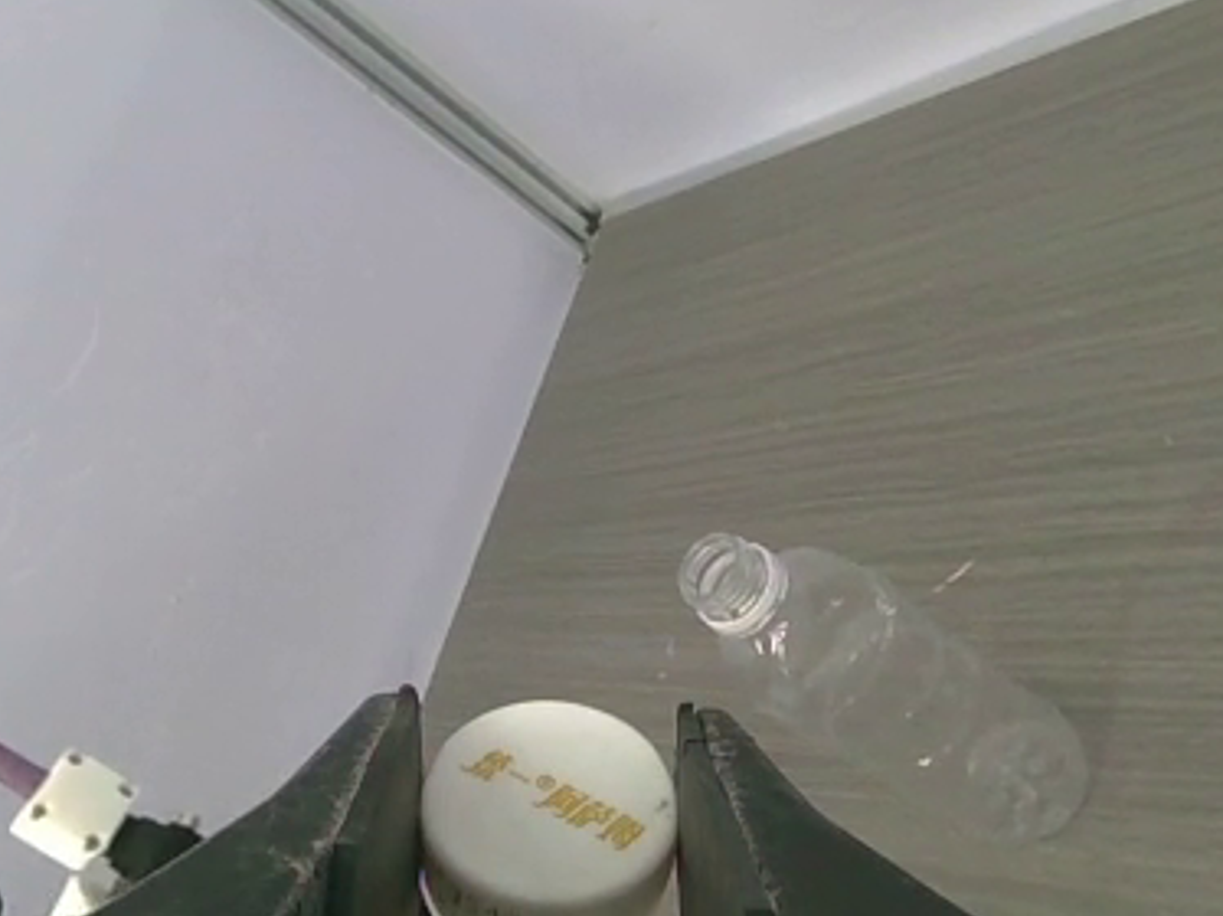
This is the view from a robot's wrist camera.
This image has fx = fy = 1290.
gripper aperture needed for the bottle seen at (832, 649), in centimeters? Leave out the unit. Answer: 5.5
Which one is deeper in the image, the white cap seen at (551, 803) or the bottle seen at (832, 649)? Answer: bottle
